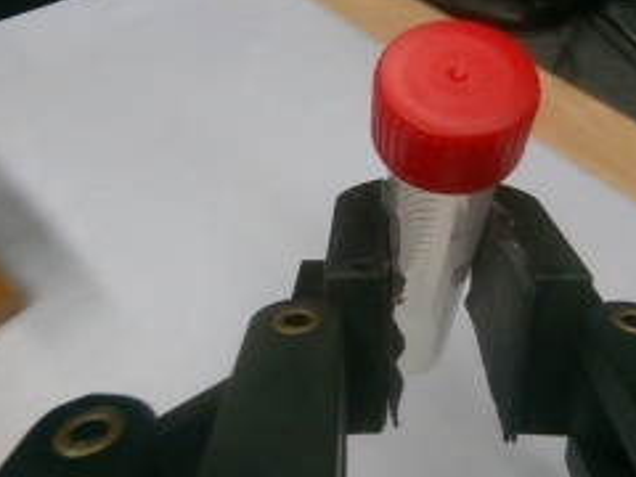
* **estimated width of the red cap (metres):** 0.016
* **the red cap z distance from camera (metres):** 0.060
